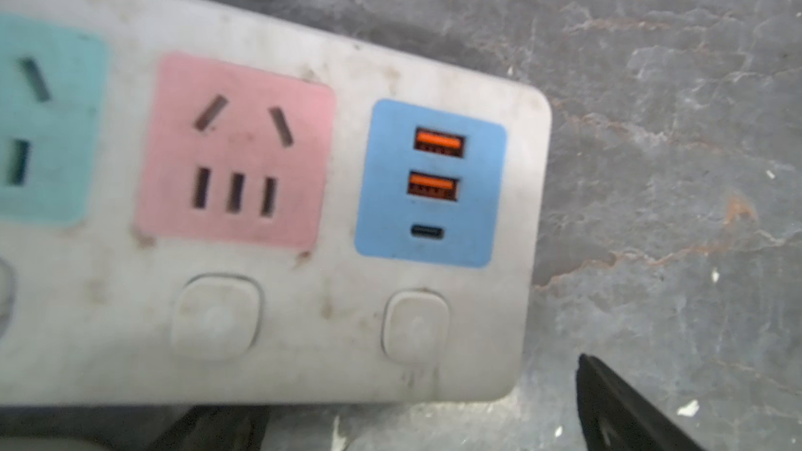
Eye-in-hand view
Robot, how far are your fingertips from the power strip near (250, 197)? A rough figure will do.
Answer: approx. 7 centimeters
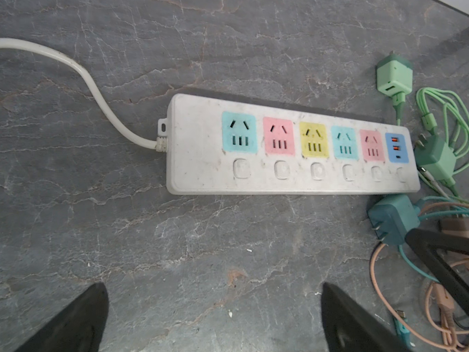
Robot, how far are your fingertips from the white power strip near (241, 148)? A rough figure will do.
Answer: approx. 13 centimeters
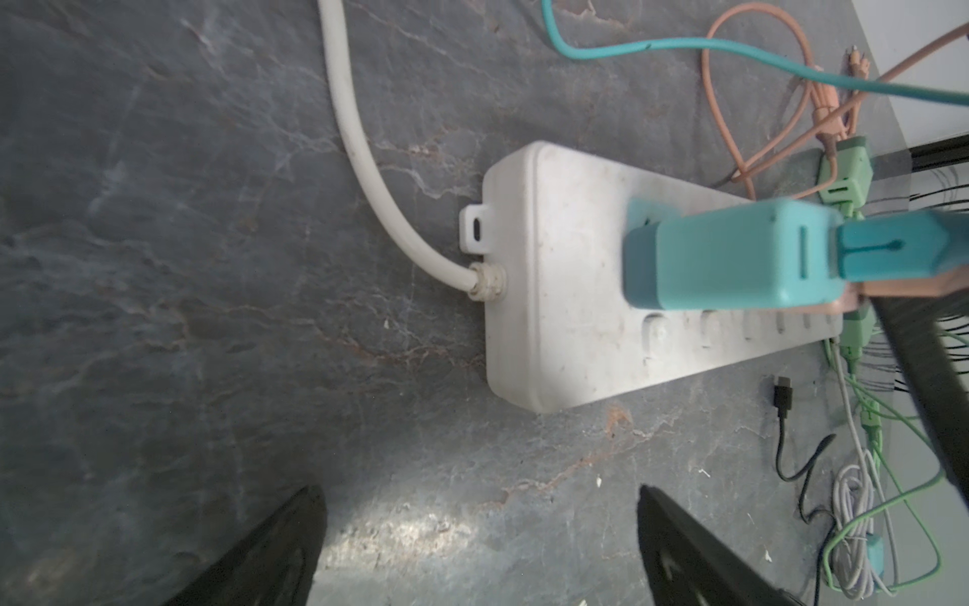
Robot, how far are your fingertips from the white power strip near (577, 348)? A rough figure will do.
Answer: approx. 5 centimeters
